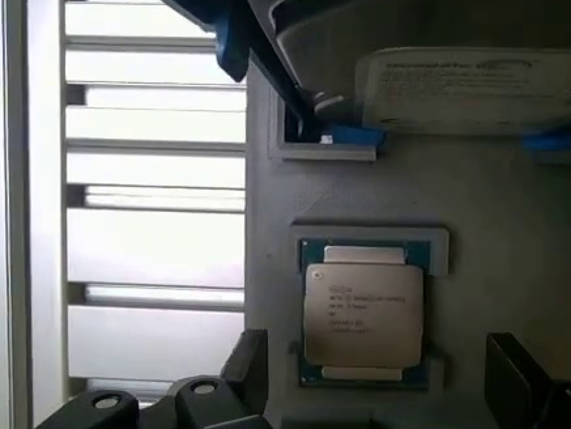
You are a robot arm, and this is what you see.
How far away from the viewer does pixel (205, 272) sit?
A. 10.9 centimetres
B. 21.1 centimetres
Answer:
B
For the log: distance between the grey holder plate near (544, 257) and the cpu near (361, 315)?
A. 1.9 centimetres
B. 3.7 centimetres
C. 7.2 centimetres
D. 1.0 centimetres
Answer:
C
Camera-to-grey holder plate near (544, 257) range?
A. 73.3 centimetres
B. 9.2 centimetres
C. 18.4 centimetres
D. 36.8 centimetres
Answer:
C
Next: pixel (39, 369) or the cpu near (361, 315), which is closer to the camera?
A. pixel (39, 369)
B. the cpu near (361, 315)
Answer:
B
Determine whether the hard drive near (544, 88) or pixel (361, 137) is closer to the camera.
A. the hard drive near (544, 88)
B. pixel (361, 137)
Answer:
A
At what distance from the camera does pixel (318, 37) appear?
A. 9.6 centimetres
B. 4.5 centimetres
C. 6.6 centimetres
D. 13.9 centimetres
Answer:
C
